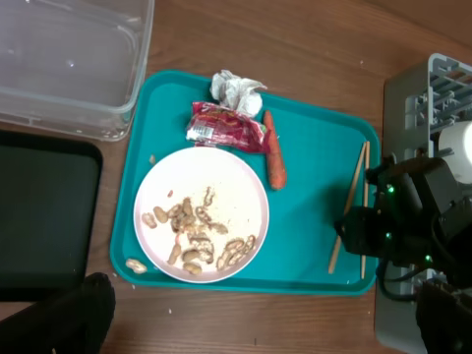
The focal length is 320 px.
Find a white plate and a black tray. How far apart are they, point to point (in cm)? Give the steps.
White plate: pixel (197, 168), depth ≈ 45.7 cm
Black tray: pixel (24, 175), depth ≈ 39.2 cm
Offset in the image plane ≈ 20.2 cm
Depth offset = 45.7 - 39.2 = 6.5 cm
Distance = √(offset in the image plane² + depth offset²) = √(20.2² + 6.5²) = 21.2 cm
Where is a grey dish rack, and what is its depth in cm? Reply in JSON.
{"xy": [443, 93], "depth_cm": 63.8}
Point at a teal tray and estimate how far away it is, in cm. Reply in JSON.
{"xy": [323, 134], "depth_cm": 55.7}
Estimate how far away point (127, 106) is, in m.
0.351
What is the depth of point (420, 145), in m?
0.521
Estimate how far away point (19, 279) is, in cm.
37.2
